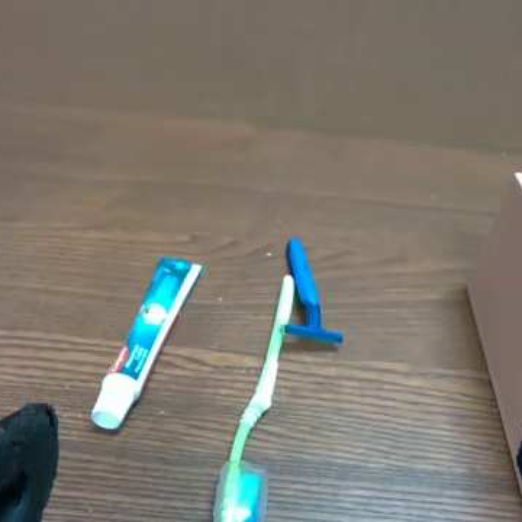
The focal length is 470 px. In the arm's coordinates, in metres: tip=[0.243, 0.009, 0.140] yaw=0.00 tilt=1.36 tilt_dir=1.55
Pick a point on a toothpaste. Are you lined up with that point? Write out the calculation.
Toothpaste: pixel (148, 341)
Going straight down, the gripper lands: below the image
Offset right in the image ≈ -0.073 m
Offset up in the image ≈ 0.141 m
Image right, in the arm's axes = (cos(yaw), sin(yaw)) = (cos(0.00), sin(0.00)) = (1.000, 0.000)
Image up, in the arm's axes = (-sin(yaw), cos(yaw)) = (0.000, 1.000)
Move = offset right · image right + offset up · image up = -0.073 · (1.000, 0.000) + 0.141 · (0.000, 1.000) = (-0.073, 0.141) m
Goal = tip + move = (0.243, 0.009) + (-0.073, 0.141) = (0.170, 0.150) m
Length of the move = √((-0.073)² + 0.141²) = 0.159 m
Lined up (within 0.02 m)? 0.159 ≥ 0.02, so no
